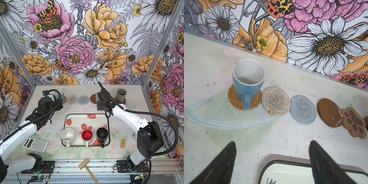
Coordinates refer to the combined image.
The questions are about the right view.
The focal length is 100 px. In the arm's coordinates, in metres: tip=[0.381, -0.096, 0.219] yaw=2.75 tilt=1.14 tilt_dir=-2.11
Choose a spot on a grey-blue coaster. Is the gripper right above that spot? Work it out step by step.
Grey-blue coaster: pixel (303, 109)
Going straight down, the gripper lands at: (247, 164)
Error right in the picture ≈ 0.179 m
Error up in the picture ≈ 0.155 m
Picture right, in the arm's axes = (cos(yaw), sin(yaw)) = (cos(2.75), sin(2.75)) = (-0.924, 0.382)
Picture up, in the arm's axes = (-sin(yaw), cos(yaw)) = (-0.382, -0.924)
Move = error right · picture right + error up · picture up = 0.179 · (-0.924, 0.382) + 0.155 · (-0.382, -0.924) = (-0.225, -0.075) m
New position = tip + move = (0.381, -0.096) + (-0.225, -0.075) = (0.156, -0.171) m
Distance to move = √((-0.225)² + (-0.075)²) = 0.237 m
Lined up (within 0.02 m)? 0.237 ≥ 0.02, so no
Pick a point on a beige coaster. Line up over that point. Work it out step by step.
Beige coaster: pixel (275, 103)
Going straight down, the gripper lands at: (247, 164)
Error right in the picture ≈ 0.072 m
Error up in the picture ≈ 0.163 m
Picture right, in the arm's axes = (cos(yaw), sin(yaw)) = (cos(2.75), sin(2.75)) = (-0.924, 0.382)
Picture up, in the arm's axes = (-sin(yaw), cos(yaw)) = (-0.382, -0.924)
Move = error right · picture right + error up · picture up = 0.072 · (-0.924, 0.382) + 0.163 · (-0.382, -0.924) = (-0.129, -0.123) m
New position = tip + move = (0.381, -0.096) + (-0.129, -0.123) = (0.252, -0.219) m
Distance to move = √((-0.129)² + (-0.123)²) = 0.178 m
Lined up already (within 0.02 m)? 0.178 ≥ 0.02, so no
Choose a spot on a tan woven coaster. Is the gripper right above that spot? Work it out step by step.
Tan woven coaster: pixel (233, 98)
Going straight down, the gripper lands at: (247, 164)
Error right in the picture ≈ -0.065 m
Error up in the picture ≈ 0.156 m
Picture right, in the arm's axes = (cos(yaw), sin(yaw)) = (cos(2.75), sin(2.75)) = (-0.924, 0.382)
Picture up, in the arm's axes = (-sin(yaw), cos(yaw)) = (-0.382, -0.924)
Move = error right · picture right + error up · picture up = -0.065 · (-0.924, 0.382) + 0.156 · (-0.382, -0.924) = (0.000, -0.169) m
New position = tip + move = (0.381, -0.096) + (0.000, -0.169) = (0.381, -0.265) m
Distance to move = √(0.000² + (-0.169)²) = 0.169 m
Lined up (within 0.02 m)? 0.169 ≥ 0.02, so no
